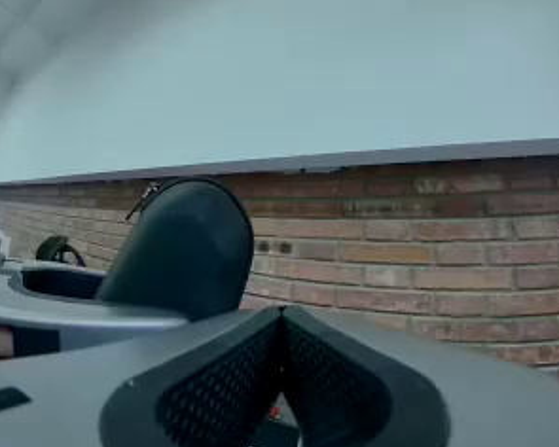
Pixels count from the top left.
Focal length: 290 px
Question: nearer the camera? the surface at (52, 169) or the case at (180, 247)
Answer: case at (180, 247)

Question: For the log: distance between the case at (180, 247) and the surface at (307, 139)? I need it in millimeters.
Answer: 663

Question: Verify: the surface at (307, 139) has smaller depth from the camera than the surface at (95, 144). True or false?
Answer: True.

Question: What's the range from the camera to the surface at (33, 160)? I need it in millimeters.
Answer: 1724

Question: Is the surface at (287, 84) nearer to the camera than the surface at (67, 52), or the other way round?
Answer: surface at (287, 84)

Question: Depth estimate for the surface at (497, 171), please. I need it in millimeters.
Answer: 620

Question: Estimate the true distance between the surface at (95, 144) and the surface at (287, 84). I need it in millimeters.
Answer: 1086

